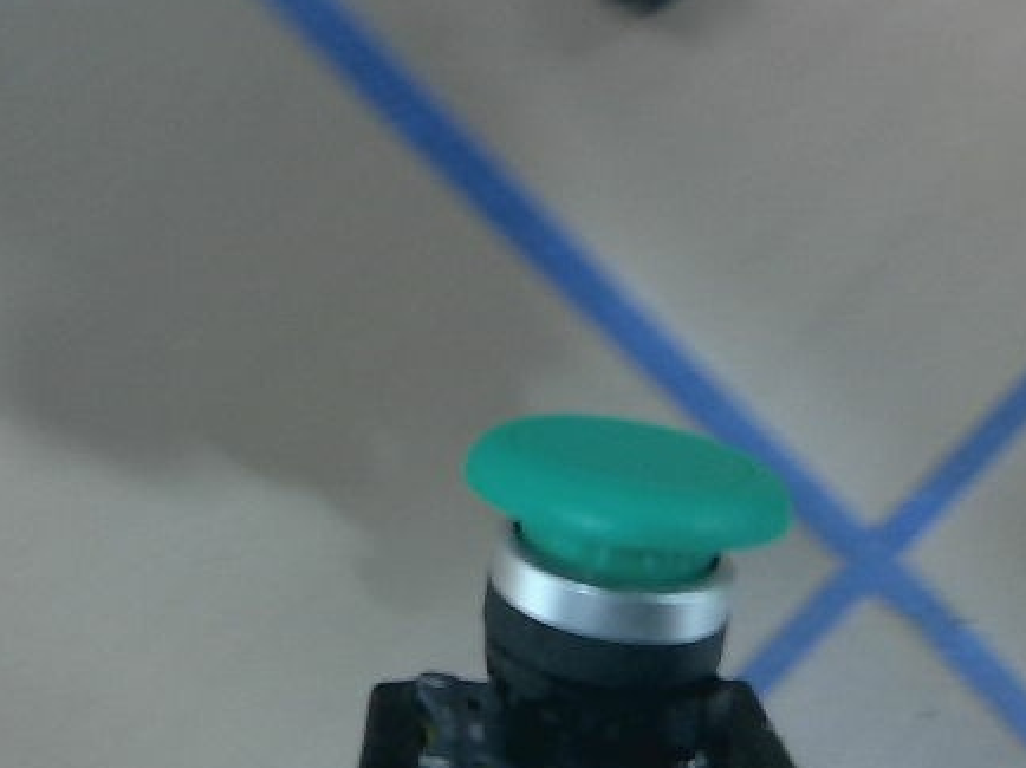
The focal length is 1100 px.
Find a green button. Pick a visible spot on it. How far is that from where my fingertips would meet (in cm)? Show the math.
Where the fingertips would meet: at (559, 747), depth ≈ 16.0 cm
Green button: at (627, 504), depth ≈ 12.8 cm
Forward = object depth − fingertip depth = 12.8 − 16.0 = -3.2 cm
Right of the fingertips ≈ 0.5 cm
Down from the fingertips ≈ -4.0 cm
Total distance = √(forward² + right² + down²) = √((-3.2)² + 0.5² + (-4.0)²) = 5.1 cm
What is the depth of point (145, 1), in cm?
19.5
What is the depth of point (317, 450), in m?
0.21
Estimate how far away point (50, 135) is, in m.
0.20
